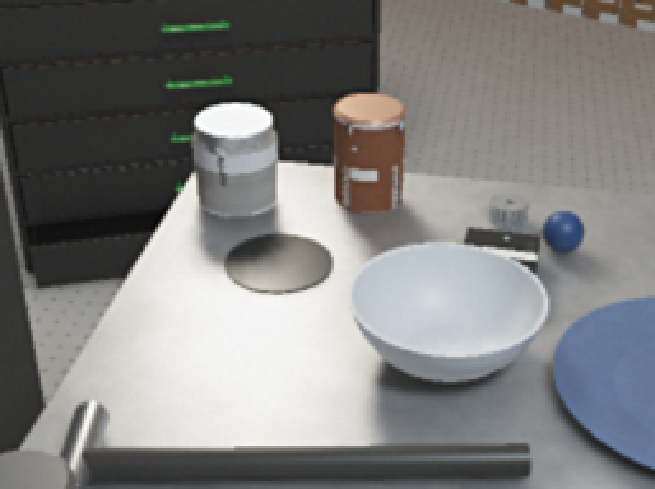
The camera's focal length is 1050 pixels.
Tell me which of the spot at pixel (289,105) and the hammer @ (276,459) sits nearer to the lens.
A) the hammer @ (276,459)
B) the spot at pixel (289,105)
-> A)
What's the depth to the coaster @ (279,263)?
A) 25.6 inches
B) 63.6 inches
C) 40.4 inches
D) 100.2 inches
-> C)
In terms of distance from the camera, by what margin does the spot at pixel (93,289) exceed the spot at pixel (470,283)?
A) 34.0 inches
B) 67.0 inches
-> B)
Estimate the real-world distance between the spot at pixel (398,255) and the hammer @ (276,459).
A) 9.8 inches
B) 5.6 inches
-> A)
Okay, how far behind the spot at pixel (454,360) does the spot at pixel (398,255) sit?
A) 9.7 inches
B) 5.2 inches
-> B)
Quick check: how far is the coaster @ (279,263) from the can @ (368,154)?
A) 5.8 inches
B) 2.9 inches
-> A)
